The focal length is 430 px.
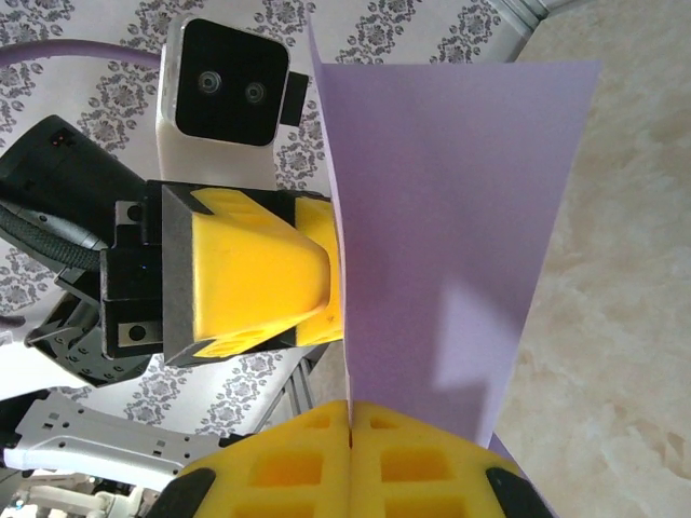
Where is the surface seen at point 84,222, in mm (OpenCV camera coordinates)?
(-125, -20, 202)

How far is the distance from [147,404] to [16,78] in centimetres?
54.7

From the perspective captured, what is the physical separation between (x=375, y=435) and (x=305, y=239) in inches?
2.10

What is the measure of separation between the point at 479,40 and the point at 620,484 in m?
0.699

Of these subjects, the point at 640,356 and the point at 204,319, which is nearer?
the point at 204,319

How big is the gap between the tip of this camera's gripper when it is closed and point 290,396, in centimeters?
71.2

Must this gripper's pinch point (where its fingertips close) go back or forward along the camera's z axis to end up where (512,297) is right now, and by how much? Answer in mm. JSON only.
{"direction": "forward", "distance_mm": 27}

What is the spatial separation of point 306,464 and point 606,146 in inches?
18.36

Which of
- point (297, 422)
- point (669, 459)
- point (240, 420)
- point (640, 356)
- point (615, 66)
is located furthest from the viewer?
point (240, 420)

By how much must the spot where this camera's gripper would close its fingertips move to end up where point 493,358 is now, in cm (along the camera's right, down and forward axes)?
(4.3, -0.7, 3.2)

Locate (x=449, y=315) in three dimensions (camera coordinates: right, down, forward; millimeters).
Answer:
(29, 14, 118)

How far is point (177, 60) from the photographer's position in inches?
6.00

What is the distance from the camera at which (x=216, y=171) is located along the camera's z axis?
0.172m

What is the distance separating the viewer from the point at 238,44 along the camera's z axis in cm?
16.0

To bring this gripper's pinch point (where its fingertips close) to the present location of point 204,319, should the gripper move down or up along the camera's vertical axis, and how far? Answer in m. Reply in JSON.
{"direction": "up", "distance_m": 0.022}

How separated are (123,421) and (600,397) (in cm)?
44.5

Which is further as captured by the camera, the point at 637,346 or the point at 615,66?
the point at 615,66

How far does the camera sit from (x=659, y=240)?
32.7 cm

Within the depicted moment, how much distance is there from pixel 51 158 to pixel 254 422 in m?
0.726

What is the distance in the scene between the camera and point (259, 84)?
6.65 inches

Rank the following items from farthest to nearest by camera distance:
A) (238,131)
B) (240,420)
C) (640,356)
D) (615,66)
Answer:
(240,420) > (615,66) > (640,356) > (238,131)

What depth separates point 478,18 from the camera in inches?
28.16

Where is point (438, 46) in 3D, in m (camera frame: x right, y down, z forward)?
(0.157, -0.366, 0.713)

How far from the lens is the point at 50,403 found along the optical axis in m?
0.419

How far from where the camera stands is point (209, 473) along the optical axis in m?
0.063

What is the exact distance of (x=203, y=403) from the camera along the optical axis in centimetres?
79.2

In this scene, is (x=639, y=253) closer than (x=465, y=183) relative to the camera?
No
